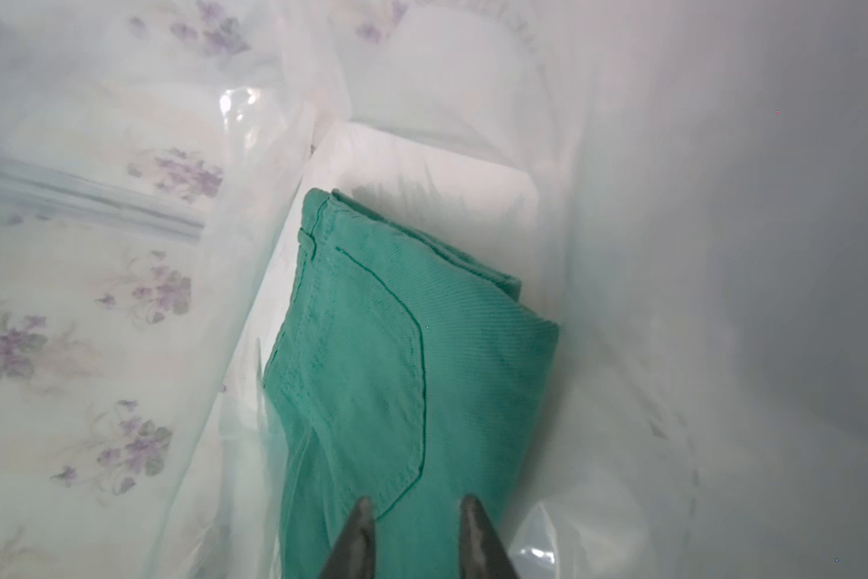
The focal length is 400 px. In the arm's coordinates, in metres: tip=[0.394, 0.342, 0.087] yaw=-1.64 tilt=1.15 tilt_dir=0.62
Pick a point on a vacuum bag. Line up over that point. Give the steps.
Vacuum bag: at (605, 461)
Spot straight below the gripper: (596, 492)
Error right in the picture ≈ 0.004 m
Error up in the picture ≈ 0.010 m
Picture right, in the arm's axes = (cos(yaw), sin(yaw)) = (cos(-1.64), sin(-1.64)) = (-0.069, -0.998)
Picture up, in the arm's axes = (-sin(yaw), cos(yaw)) = (0.998, -0.069)
Move = error right × picture right + error up × picture up = 0.004 × (-0.069, -0.998) + 0.010 × (0.998, -0.069) = (0.010, -0.005) m
Target = tip + move = (0.394, 0.342) + (0.010, -0.005) = (0.404, 0.337) m
Distance to move = √(0.010² + (-0.005)²) = 0.011 m
Lined up already (within 0.02 m)? 0.011 < 0.02, so yes
